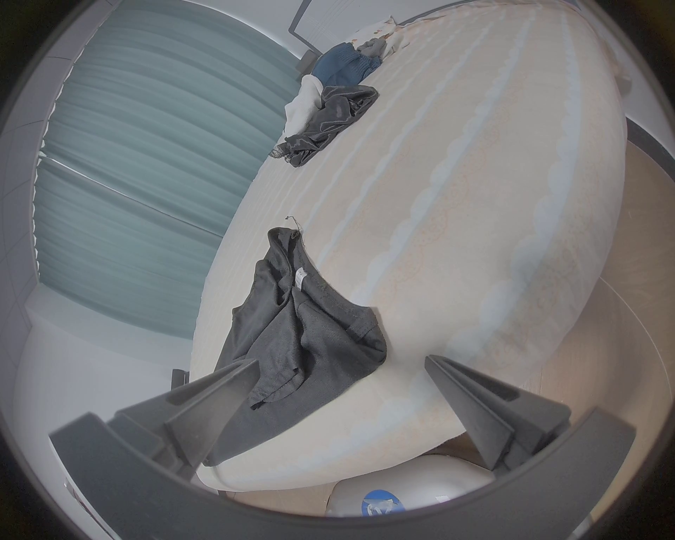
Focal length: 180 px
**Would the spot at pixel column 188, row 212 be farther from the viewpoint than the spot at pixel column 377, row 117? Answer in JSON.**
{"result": true}

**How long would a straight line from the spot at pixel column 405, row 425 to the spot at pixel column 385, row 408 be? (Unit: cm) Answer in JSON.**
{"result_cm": 1.6}

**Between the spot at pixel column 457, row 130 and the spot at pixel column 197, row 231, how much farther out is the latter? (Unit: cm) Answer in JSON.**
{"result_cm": 130.7}

